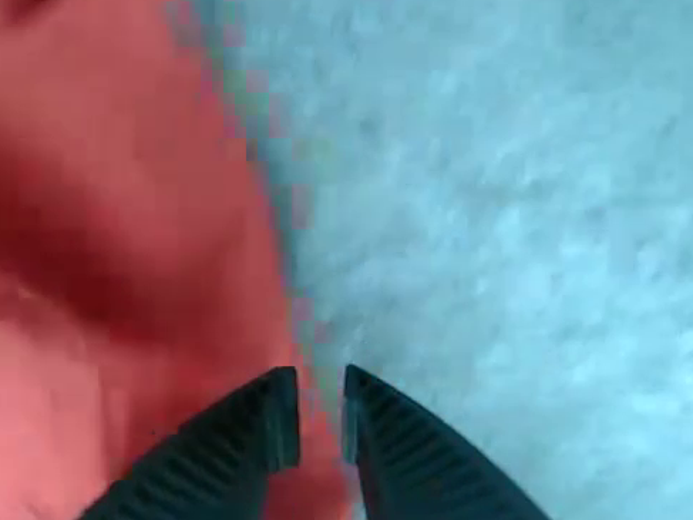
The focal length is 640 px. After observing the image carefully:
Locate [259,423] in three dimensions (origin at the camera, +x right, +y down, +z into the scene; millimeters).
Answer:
(-15, 29, 112)

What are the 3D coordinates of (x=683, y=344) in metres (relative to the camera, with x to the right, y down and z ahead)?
(0.082, 0.020, 0.158)

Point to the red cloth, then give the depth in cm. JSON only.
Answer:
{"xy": [54, 218], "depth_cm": 12.2}

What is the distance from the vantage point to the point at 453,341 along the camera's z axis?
152mm

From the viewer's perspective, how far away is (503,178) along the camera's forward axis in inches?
5.29

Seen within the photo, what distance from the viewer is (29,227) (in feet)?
0.40

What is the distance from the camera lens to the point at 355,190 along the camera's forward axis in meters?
0.13

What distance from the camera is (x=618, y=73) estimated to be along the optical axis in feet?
0.41

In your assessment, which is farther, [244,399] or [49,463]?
[49,463]

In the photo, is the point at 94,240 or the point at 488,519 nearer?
the point at 488,519

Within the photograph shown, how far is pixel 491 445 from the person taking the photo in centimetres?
16.8

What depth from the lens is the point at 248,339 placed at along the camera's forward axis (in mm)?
136

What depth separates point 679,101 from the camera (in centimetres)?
13.0

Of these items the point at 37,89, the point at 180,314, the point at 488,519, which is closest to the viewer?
the point at 488,519

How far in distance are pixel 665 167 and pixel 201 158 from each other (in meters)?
0.10

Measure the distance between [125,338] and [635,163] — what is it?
11.3 centimetres

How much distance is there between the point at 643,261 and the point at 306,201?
0.08m

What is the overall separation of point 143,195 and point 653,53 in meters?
0.10
